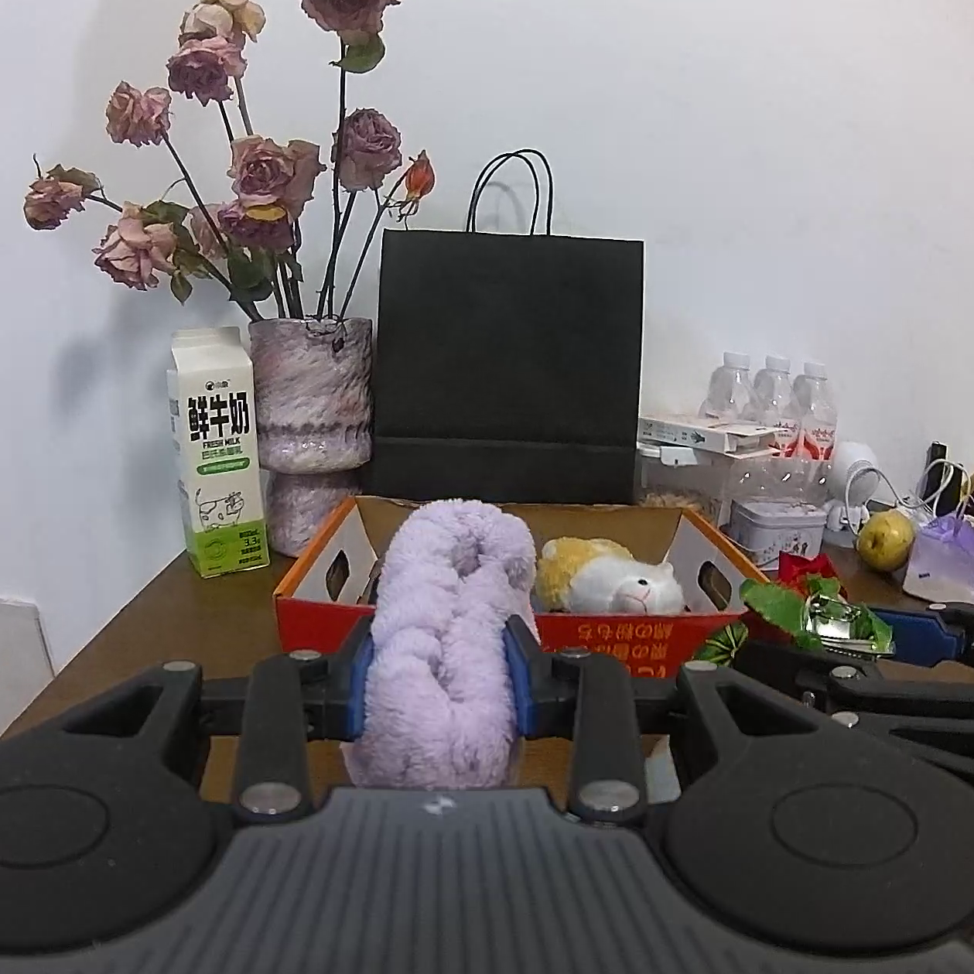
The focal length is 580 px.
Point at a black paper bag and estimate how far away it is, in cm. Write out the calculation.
Location: (510, 367)
Endpoints: (374, 357), (641, 367)
Span in the image = √((641 − 374)² + (367 − 357)²) = 267 px
Actual span ≈ 25.2 cm
Distance = focal length × actual span / span in the image = 580 × 25.2 / 267 = 54.7 cm
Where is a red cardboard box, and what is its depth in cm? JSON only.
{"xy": [320, 630], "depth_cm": 33.2}
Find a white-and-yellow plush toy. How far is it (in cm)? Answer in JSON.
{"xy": [610, 579], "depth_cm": 38.3}
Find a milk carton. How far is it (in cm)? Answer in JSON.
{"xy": [220, 487], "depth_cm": 50.8}
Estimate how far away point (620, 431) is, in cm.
53.3
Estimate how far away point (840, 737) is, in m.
0.061
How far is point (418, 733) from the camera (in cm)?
10.6
